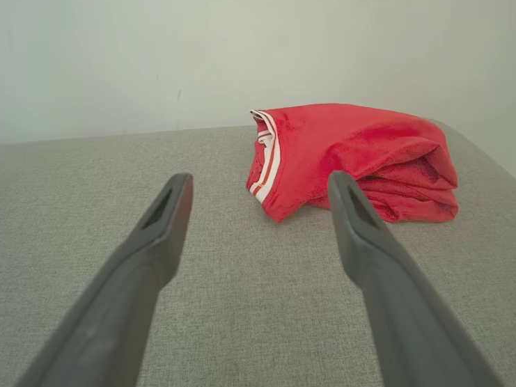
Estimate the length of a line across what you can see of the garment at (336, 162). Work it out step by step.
Actual size ≈ 19.4 cm
Edges: (252, 163), (451, 162)
Size in the image = √((451 - 252)² + (163 - 162)²) = 199 px
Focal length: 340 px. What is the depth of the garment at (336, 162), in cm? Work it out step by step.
Depth = focal length · actual size / size in the image = 340 · 19.4 / 199 = 33.1 cm
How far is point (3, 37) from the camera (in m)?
0.553
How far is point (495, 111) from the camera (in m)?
0.680
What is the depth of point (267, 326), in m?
0.232
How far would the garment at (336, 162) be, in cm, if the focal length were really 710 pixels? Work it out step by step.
Depth = focal length · actual size / size in the image = 710 · 19.4 / 199 = 69.2 cm
